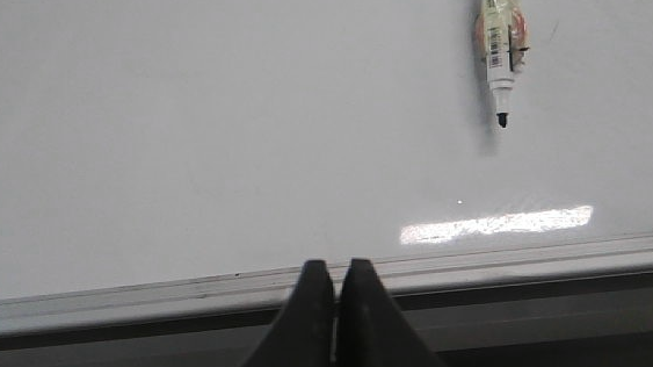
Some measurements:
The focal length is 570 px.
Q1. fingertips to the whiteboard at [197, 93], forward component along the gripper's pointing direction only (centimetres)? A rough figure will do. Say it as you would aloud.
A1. twenty-five centimetres

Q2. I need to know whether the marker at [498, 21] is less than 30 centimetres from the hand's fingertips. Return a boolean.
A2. true

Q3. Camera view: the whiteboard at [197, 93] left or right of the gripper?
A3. left

